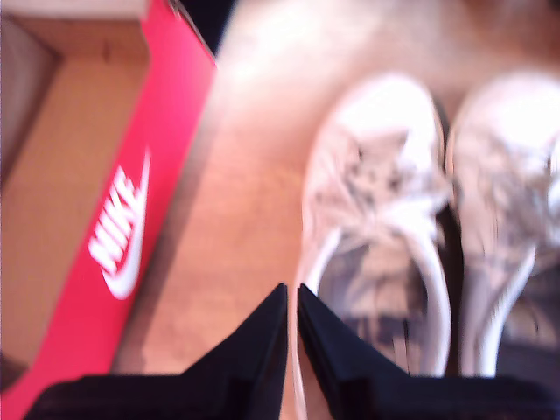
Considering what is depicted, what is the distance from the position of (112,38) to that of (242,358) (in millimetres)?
379

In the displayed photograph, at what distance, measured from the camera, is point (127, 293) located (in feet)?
1.017

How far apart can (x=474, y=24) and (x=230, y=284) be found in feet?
0.998

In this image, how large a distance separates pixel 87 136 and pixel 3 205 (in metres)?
0.104

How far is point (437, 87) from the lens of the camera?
0.334 metres

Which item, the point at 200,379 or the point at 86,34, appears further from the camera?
the point at 86,34

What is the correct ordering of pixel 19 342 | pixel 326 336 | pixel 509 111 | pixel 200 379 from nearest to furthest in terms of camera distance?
1. pixel 200 379
2. pixel 326 336
3. pixel 509 111
4. pixel 19 342

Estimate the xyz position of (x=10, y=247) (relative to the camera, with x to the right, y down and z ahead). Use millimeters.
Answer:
(-252, 34, 367)

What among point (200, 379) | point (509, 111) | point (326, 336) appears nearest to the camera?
point (200, 379)

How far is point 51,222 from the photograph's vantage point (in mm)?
366

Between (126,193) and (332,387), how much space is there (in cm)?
24.6

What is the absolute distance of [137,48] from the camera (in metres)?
0.379

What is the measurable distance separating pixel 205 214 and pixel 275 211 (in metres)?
0.063

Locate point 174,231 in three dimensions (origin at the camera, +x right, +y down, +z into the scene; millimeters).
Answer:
(-97, 19, 349)

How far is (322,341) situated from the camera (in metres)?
0.091

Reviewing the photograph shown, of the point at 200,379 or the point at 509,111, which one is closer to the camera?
the point at 200,379

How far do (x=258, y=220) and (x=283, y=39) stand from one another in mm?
186

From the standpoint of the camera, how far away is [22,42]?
0.387 m

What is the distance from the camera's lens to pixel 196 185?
359 millimetres

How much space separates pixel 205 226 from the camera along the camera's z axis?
343 mm

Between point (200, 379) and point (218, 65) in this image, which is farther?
point (218, 65)

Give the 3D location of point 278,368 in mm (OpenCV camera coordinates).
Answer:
(-2, 42, 106)

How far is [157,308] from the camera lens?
1.078 feet
